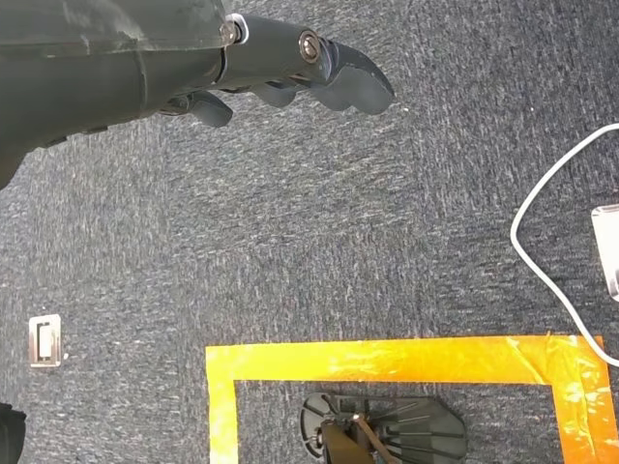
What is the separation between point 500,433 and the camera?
518 millimetres

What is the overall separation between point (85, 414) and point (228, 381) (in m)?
0.414

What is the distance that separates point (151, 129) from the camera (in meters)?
0.841

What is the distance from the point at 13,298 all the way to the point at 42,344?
171 millimetres

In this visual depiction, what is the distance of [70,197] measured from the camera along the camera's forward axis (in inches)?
37.19

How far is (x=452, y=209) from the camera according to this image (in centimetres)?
57.2

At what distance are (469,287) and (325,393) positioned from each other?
0.829 feet

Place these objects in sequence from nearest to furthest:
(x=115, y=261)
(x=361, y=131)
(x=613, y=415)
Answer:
(x=613, y=415), (x=361, y=131), (x=115, y=261)

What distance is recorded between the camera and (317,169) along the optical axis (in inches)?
26.07

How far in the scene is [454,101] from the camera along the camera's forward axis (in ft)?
1.928

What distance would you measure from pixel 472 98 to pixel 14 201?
3.637 ft

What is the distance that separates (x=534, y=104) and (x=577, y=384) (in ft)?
1.121

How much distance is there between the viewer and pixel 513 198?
1.783 ft

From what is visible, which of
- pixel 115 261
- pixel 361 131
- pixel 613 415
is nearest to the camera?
pixel 613 415

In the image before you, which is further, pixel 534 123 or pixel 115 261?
pixel 115 261

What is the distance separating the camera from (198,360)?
2.414ft

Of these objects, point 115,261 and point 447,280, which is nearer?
point 447,280

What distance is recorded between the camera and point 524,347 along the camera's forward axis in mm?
518

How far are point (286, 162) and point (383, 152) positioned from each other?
0.160 meters

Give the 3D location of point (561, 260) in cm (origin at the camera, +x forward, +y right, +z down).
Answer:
(51.3, 30.0, 3.4)

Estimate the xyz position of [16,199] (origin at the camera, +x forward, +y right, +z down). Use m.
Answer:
(1.053, -0.769, -0.085)

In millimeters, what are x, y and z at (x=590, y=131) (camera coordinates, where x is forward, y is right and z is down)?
(516, 335, -120)

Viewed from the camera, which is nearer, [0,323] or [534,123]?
[534,123]
